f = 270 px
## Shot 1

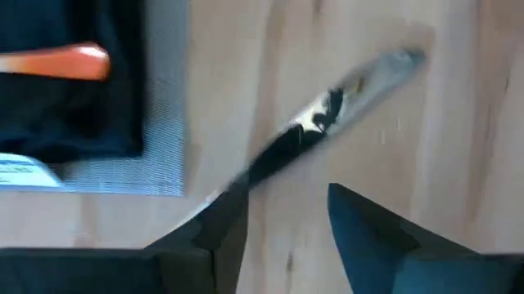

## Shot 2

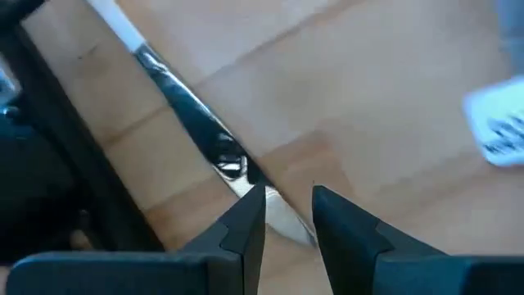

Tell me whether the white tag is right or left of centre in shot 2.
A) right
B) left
A
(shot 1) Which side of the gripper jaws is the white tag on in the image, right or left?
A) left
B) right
A
